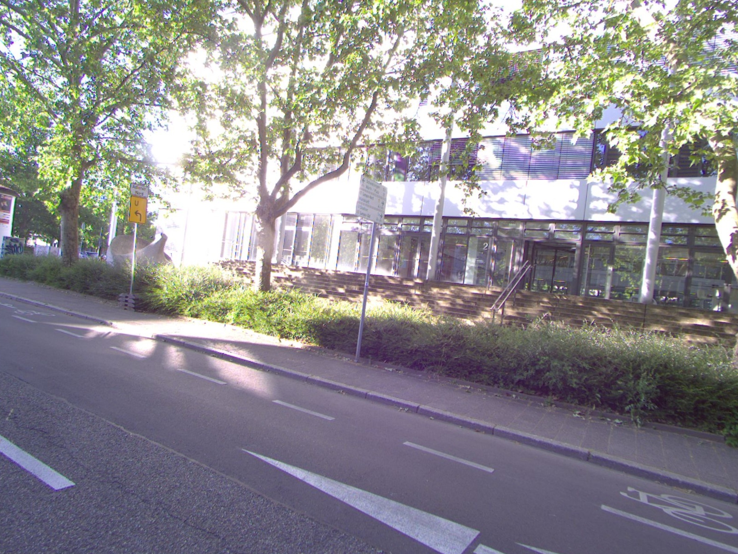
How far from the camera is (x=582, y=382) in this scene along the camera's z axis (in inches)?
286

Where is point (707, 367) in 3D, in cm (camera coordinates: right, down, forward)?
(494, 128, 672)

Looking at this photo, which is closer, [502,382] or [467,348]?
[502,382]

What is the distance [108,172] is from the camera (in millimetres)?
21831

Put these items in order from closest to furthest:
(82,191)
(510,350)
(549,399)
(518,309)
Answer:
(549,399) → (510,350) → (518,309) → (82,191)

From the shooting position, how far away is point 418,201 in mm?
23325

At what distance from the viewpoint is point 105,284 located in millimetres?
14032

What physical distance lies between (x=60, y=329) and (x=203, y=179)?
5119mm

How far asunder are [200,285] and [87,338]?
4352 mm

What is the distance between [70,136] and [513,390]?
51.2 feet

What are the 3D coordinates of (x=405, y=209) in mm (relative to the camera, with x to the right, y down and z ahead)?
(1893, -3325, 23624)

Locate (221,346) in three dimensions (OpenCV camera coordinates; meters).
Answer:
(-3.01, 1.38, 9.19)

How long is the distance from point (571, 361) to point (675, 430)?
165 centimetres

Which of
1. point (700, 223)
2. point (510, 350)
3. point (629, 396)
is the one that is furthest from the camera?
point (700, 223)

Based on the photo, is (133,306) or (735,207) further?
(133,306)

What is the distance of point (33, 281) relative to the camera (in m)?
16.7

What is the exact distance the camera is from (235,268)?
899 inches

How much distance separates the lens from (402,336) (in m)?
9.51

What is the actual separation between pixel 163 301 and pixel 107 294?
3453 millimetres

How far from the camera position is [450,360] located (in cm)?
858

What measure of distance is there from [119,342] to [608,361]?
29.0 ft

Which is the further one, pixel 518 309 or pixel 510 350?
pixel 518 309

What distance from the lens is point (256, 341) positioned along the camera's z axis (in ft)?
33.8
